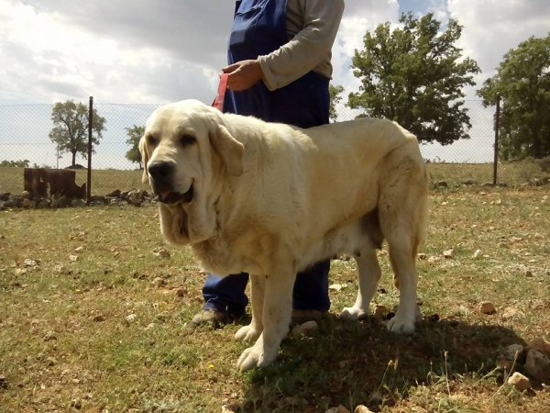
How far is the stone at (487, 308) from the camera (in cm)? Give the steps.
Endpoints: (478, 307), (495, 307)
Physical size ≈ 11.9 cm
Apparent size = 495 - 478 = 17 px
Focal length ≈ 480 px
Depth = focal length · physical size / apparent size = 480 · 11.9 / 17 = 336.0 cm
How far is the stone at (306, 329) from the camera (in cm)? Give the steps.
Endpoints: (292, 333), (317, 323)
Physical size ≈ 18.4 cm
Apparent size = √((317 - 292)² + (333 - 323)²) = 27 px
Depth = focal length · physical size / apparent size = 480 · 18.4 / 27 = 327.1 cm
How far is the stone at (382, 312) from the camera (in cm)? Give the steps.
Endpoints: (374, 312), (389, 312)
Physical size ≈ 11.3 cm
Apparent size = 389 - 374 = 15 px
Depth = focal length · physical size / apparent size = 480 · 11.3 / 15 = 361.6 cm
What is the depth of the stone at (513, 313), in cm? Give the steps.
Endpoints: (501, 316), (524, 313)
Physical size ≈ 15.5 cm
Apparent size = √((524 - 501)² + (316 - 313)²) = 23 px
Depth = focal length · physical size / apparent size = 480 · 15.5 / 23 = 323.5 cm
